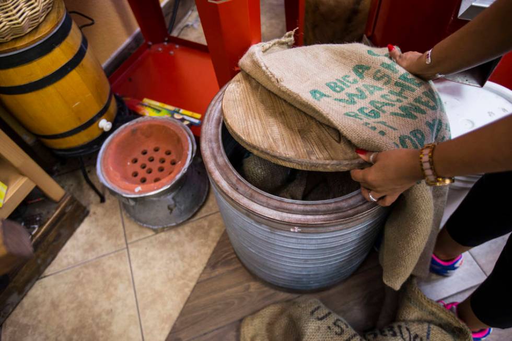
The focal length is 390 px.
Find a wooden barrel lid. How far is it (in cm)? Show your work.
Position in the image: (282, 130)
Edge pixels: (224, 97), (352, 168)
Size in the image = √((352 − 224)² + (168 − 97)²) = 146 px
Physical size ≈ 29.7 cm
Depth = focal length × physical size / size in the image = 390 × 29.7 / 146 = 79.3 cm
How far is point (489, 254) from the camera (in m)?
1.267
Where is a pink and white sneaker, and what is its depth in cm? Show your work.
Position in the image: (475, 334)
Edge pixels: (438, 301), (485, 337)
Size in the image = √((485 − 438)² + (337 − 301)²) = 59 px
Physical size ≈ 16.6 cm
Depth = focal length × physical size / size in the image = 390 × 16.6 / 59 = 109.7 cm
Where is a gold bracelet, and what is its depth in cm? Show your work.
Position in the image: (430, 167)
Edge pixels: (423, 146), (439, 185)
Size in the image = √((439 − 423)² + (185 − 146)²) = 42 px
Physical size ≈ 6.8 cm
Depth = focal length × physical size / size in the image = 390 × 6.8 / 42 = 63.1 cm
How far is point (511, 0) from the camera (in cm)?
63.1
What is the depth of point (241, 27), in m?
0.927
